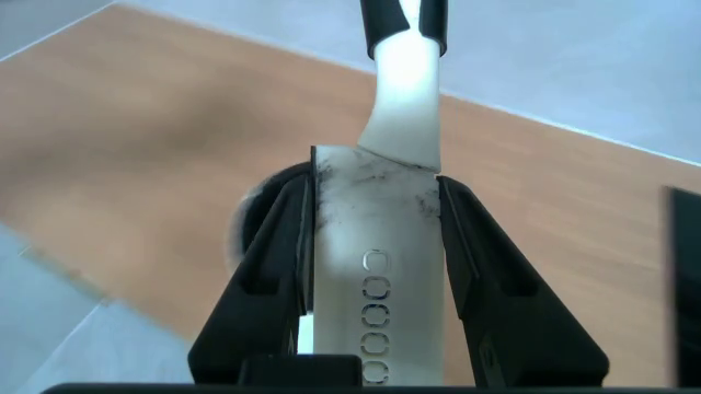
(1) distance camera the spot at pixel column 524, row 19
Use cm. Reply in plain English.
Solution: The spot at pixel column 524, row 19 has a depth from the camera of 51.1cm.
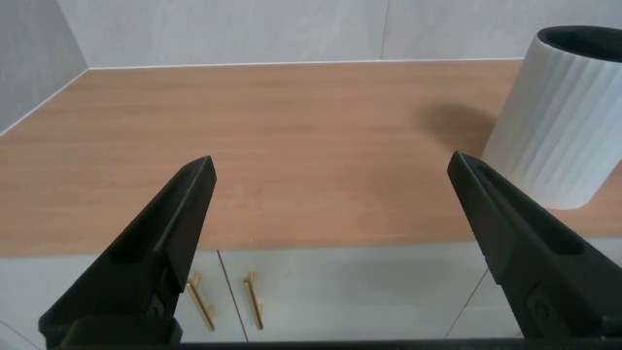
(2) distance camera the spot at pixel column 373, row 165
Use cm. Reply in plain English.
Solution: The spot at pixel column 373, row 165 has a depth from the camera of 48.8cm.
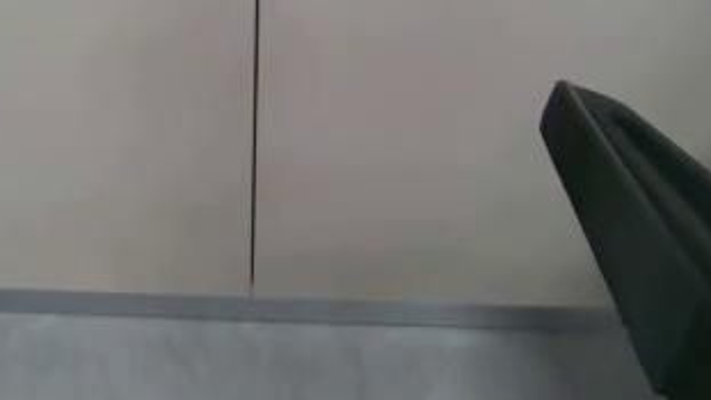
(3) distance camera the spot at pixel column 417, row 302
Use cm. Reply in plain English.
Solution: The spot at pixel column 417, row 302 has a depth from the camera of 80.4cm.
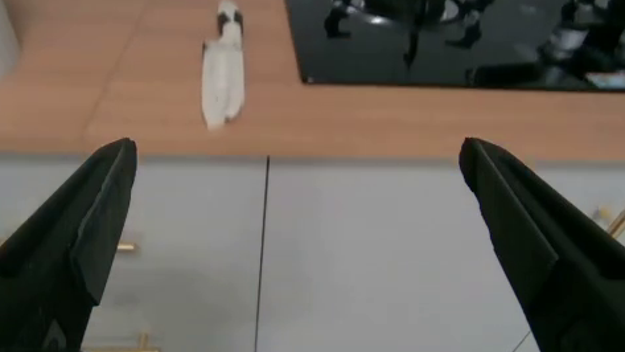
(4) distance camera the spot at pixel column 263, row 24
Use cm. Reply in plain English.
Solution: The spot at pixel column 263, row 24 has a depth from the camera of 47.1cm.
